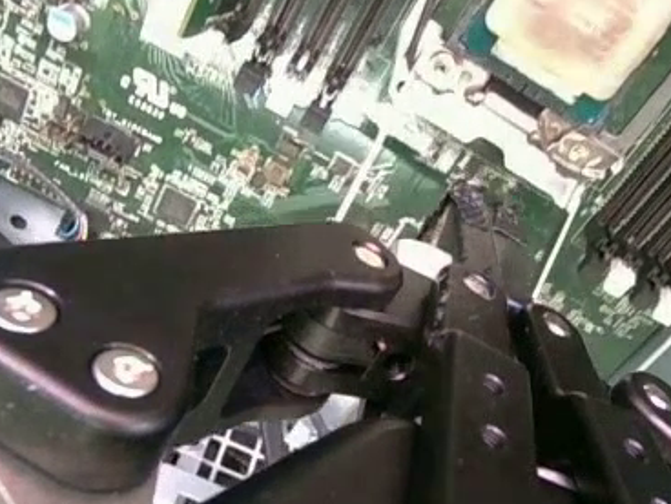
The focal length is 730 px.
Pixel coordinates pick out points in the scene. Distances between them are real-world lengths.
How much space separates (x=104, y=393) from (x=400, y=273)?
0.198ft

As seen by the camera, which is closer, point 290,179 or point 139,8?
point 139,8

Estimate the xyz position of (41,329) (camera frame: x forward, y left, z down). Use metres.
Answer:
(0.071, 0.028, 0.007)

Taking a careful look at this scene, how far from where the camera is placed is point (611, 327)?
243 millimetres

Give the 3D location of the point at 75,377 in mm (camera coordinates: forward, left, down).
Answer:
(68, 23, 11)

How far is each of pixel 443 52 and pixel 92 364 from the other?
0.153m

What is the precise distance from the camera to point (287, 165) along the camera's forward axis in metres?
0.230

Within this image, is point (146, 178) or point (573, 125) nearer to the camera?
point (573, 125)

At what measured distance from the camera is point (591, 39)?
0.187 m

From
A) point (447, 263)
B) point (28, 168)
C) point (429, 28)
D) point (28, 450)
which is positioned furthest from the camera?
point (28, 168)

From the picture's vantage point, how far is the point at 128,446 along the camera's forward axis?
2.67 inches

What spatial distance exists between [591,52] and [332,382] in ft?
0.421

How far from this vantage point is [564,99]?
0.199 m

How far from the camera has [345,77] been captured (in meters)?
0.211

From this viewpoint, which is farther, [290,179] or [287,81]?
[290,179]

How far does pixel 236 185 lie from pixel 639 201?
0.416 feet

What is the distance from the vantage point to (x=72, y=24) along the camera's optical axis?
0.692ft

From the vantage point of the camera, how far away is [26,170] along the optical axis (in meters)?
0.246

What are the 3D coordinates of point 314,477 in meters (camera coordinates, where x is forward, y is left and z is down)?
(0.072, 0.002, 0.023)

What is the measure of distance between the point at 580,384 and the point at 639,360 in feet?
0.503

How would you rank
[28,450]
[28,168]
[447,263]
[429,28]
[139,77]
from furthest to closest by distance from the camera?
[28,168], [139,77], [429,28], [447,263], [28,450]

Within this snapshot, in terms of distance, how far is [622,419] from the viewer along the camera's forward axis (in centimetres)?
9.6

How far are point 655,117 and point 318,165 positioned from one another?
0.102m
